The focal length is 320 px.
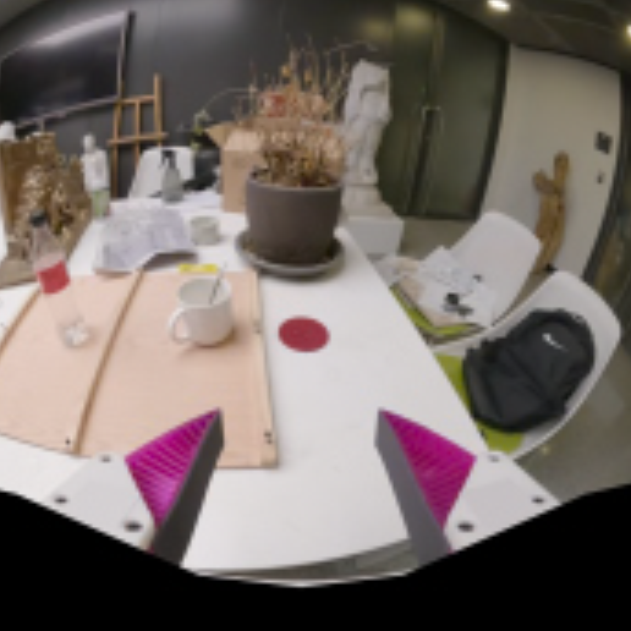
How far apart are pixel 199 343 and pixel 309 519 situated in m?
0.32

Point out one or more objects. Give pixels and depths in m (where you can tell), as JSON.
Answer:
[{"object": "small clear glass", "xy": [78, 324]}, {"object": "white cup", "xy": [207, 309], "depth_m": 0.455}, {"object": "tan wooden board", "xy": [119, 372], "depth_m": 0.433}, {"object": "white chair", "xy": [588, 321]}]

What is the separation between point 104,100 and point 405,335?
2674 mm

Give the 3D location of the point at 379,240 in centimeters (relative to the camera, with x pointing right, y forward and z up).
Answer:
(50.0, 240.2, 57.6)

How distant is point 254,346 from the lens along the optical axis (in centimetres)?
50.3

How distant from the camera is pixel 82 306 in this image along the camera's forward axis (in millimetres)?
537

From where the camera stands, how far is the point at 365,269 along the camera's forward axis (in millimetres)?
787

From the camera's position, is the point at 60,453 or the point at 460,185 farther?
the point at 460,185

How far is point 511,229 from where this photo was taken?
1.16 metres

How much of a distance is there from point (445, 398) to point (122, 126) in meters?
2.81

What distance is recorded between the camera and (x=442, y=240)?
3018 millimetres

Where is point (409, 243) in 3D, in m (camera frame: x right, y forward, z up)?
(0.867, 2.820, 0.649)

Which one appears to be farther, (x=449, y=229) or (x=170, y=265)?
(x=449, y=229)

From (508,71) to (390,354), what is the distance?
4203 millimetres

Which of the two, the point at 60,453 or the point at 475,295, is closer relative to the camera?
the point at 60,453

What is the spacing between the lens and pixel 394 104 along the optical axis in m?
2.52

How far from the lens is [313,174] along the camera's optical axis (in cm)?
64.2

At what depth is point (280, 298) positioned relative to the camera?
0.65 m
